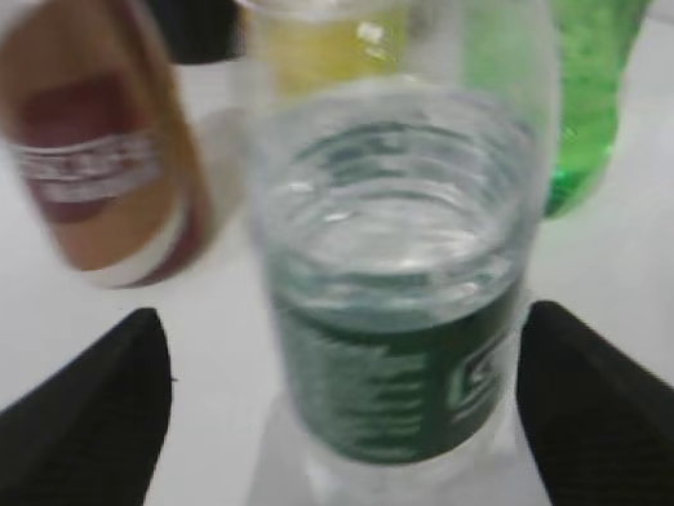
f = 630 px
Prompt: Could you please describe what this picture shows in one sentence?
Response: A blurry close-up shows a clear container with a dark green band between two black gripper fingers, with a brown item and a bright green item behind it on a pale surface.

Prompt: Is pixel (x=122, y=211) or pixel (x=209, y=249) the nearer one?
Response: pixel (x=122, y=211)

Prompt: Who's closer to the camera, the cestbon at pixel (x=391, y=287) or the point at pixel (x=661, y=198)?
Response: the cestbon

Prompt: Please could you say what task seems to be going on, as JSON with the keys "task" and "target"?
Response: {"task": "reaching to grasp or holding an object", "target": "clear bottle with a green label"}

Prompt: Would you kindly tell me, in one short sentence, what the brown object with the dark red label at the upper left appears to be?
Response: It appears to be a bottle of brown drink.

